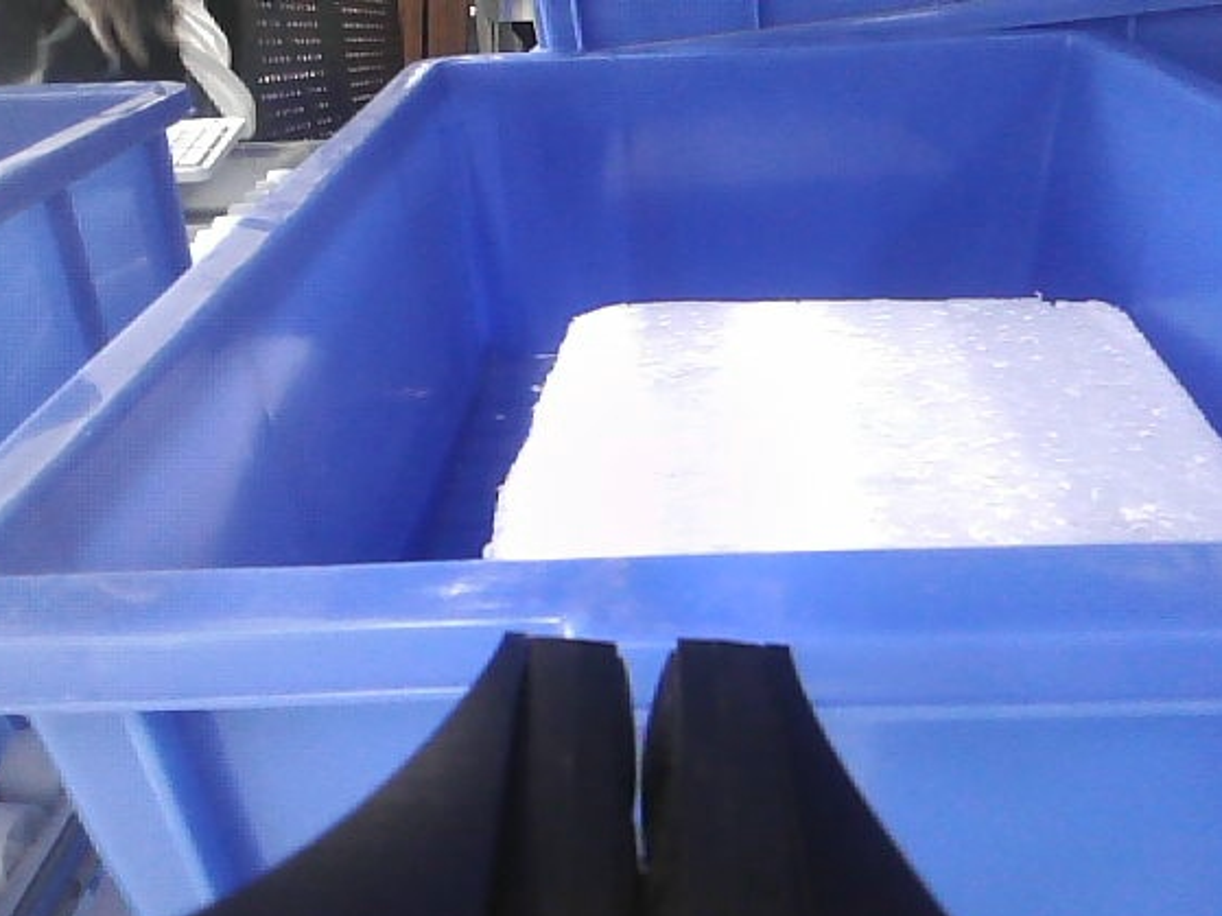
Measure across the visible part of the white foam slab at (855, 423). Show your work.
Physical span ≈ 23.5 cm
Endpoints: (531, 432), (1202, 414)
Span in pixels = √((1202 - 531)² + (432 - 414)²) = 671 px
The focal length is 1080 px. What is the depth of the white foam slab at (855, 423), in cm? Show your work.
Distance from the camera = focal length · physical span / span in pixels = 1080 · 23.5 / 671 = 37.8 cm
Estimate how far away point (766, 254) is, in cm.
59.4
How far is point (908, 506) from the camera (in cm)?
33.8
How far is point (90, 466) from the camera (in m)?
0.215
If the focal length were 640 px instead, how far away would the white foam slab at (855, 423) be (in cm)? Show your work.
Distance from the camera = focal length · physical span / span in pixels = 640 · 23.5 / 671 = 22.4 cm
